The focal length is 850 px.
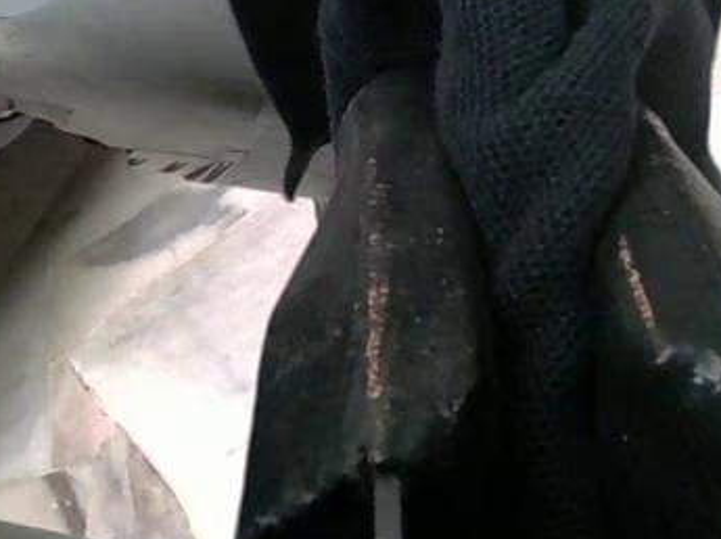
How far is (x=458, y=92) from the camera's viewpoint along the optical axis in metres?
0.065

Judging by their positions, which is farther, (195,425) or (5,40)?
(195,425)

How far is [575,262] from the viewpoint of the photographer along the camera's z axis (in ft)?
0.196

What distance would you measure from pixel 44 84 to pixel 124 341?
759 millimetres

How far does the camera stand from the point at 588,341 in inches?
2.38

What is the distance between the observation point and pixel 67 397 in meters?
1.006

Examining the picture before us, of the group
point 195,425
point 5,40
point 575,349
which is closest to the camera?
point 575,349

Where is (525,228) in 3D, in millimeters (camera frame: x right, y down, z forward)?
(12, -3, 61)

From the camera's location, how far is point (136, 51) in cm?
28.9

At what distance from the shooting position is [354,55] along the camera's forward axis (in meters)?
0.086

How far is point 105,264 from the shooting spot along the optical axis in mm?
1053

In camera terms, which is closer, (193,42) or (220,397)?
(193,42)

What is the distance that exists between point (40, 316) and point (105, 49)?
843 millimetres

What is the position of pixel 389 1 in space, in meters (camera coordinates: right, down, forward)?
(0.003, -0.026, 0.080)

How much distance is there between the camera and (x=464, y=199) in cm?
6.4

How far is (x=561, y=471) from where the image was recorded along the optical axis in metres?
0.063

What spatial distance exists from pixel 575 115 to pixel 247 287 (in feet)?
3.043

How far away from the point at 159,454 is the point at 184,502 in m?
0.061

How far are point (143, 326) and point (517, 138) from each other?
3.222 feet

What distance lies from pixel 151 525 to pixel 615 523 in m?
0.920

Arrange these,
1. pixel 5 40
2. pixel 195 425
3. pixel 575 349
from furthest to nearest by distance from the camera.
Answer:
pixel 195 425, pixel 5 40, pixel 575 349

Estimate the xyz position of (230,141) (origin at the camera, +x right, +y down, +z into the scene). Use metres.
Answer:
(-0.051, -0.052, 0.335)
